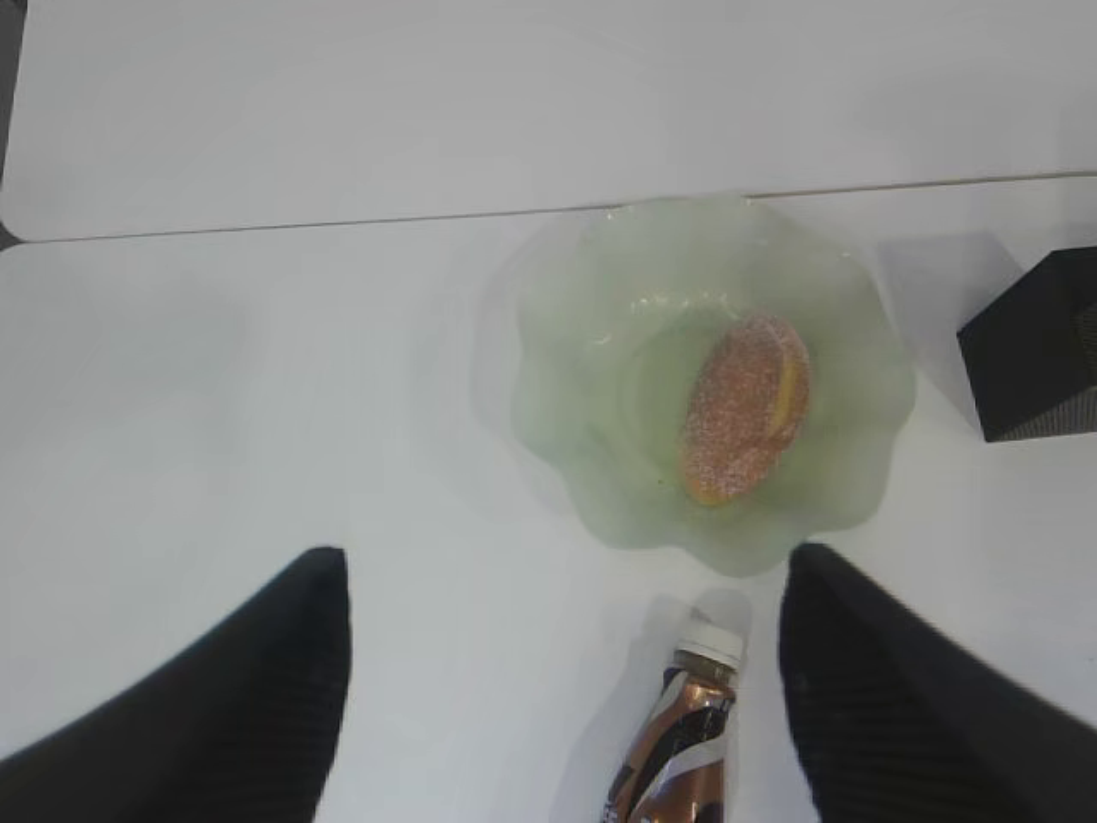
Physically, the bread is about 11.2cm in length.
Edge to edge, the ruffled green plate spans 21.1cm.
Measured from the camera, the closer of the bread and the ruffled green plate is the bread.
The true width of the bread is 5.8cm.
